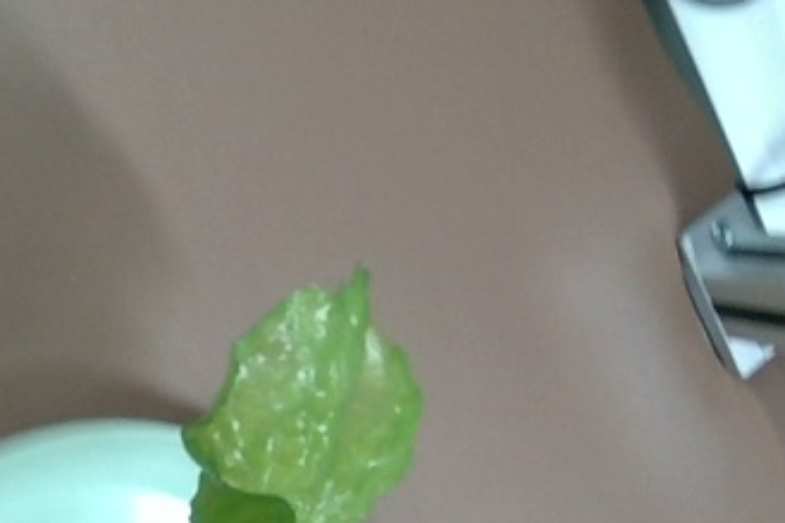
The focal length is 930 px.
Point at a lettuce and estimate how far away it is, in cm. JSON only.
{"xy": [306, 442], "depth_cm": 16.8}
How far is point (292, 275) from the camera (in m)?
0.356
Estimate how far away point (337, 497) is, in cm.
17.1
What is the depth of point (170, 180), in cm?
33.5
